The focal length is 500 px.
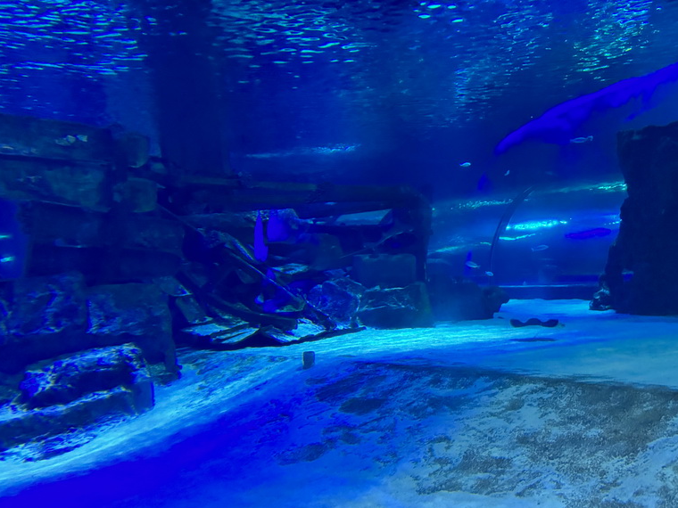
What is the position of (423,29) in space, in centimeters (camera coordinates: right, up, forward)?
(177, 481, 1123)

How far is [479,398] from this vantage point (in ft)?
15.1

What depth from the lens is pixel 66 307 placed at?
22.3 feet

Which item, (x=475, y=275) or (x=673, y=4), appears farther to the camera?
(x=475, y=275)

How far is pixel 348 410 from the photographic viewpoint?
5.07m

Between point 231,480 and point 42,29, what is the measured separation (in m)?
10.1

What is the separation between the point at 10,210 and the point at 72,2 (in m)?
10.9

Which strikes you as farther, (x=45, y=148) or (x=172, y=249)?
(x=172, y=249)

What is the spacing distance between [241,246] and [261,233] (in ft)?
4.51

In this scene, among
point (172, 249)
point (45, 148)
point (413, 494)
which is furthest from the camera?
point (172, 249)

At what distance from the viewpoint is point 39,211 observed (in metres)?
7.03

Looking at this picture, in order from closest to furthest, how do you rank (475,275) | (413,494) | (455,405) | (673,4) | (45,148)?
(413,494) < (455,405) < (45,148) < (673,4) < (475,275)

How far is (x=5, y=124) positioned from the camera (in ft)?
22.0

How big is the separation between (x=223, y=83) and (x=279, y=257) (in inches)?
187

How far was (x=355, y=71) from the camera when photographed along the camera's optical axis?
43.2 ft

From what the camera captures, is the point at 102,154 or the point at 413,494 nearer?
the point at 413,494

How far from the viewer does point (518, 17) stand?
36.5 ft

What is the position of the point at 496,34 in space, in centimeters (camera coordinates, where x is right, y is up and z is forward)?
(348, 490, 1184)

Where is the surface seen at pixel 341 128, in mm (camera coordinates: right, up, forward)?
(26, 4356, 17764)

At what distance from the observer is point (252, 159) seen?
20.7 m

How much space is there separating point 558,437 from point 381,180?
73.6 feet

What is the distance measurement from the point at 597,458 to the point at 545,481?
0.40 metres

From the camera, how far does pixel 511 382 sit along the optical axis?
4.68 meters
